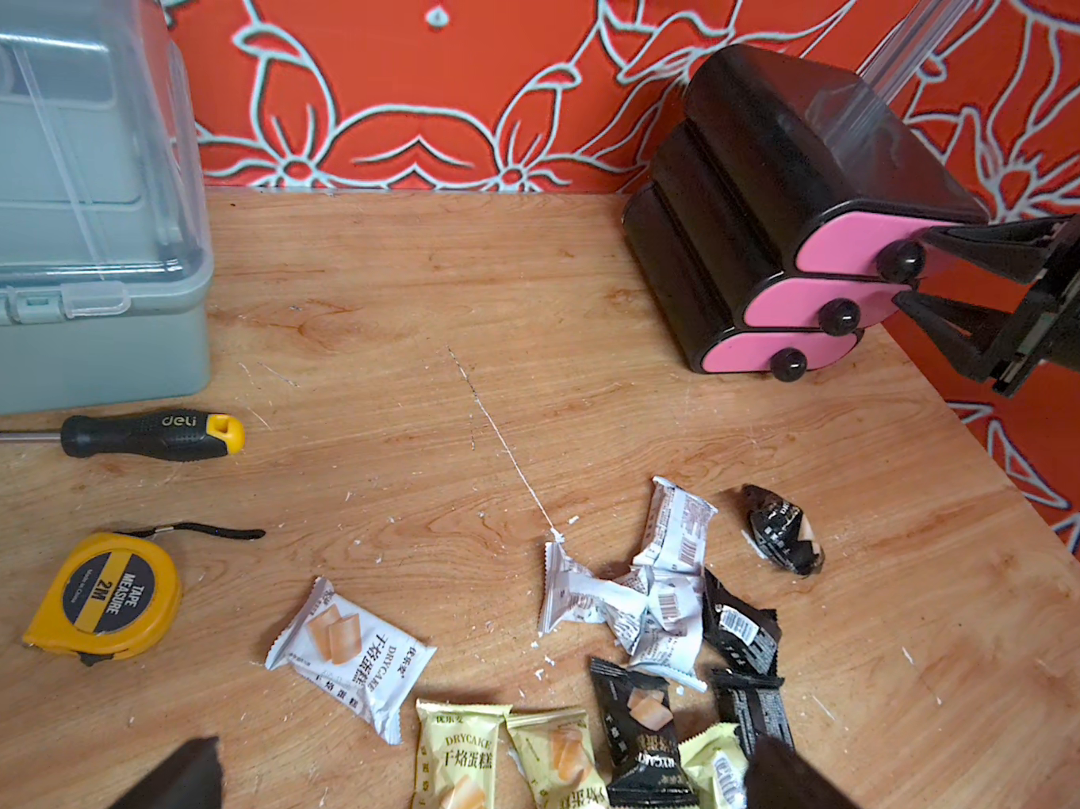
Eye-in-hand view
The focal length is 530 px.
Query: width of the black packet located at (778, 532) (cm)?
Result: 4.5 cm.
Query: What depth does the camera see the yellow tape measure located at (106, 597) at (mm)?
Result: 277 mm.
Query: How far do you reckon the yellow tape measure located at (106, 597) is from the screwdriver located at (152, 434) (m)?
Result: 0.093 m.
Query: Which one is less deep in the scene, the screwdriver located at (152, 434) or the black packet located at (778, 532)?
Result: The screwdriver.
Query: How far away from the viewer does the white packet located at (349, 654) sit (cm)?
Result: 29.6 cm.
